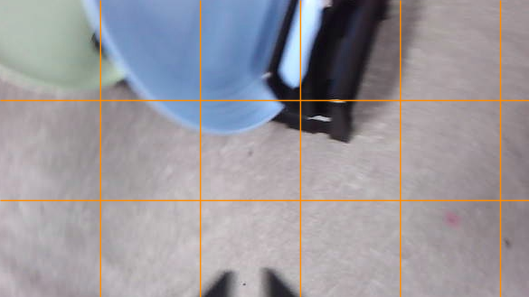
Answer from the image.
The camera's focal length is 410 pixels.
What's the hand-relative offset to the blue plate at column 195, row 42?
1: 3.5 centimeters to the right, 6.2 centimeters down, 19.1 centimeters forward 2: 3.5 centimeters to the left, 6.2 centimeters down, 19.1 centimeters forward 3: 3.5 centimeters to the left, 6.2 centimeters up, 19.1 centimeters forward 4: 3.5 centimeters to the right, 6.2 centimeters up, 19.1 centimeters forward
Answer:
3
